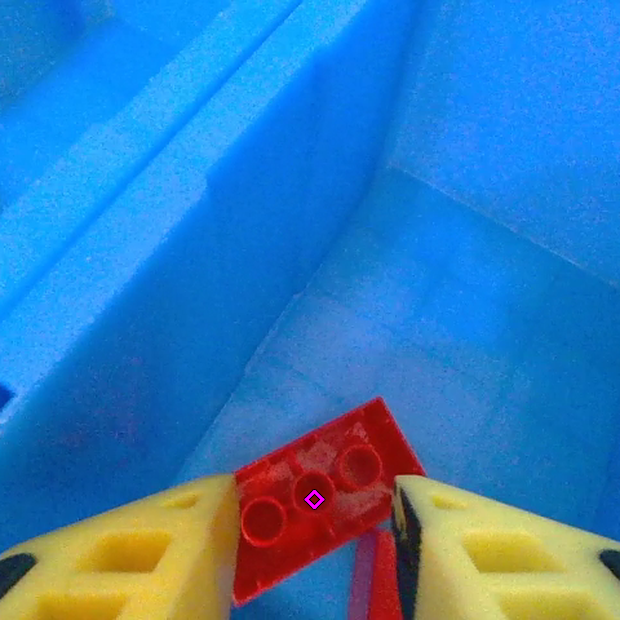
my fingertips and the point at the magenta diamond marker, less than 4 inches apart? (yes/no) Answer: yes
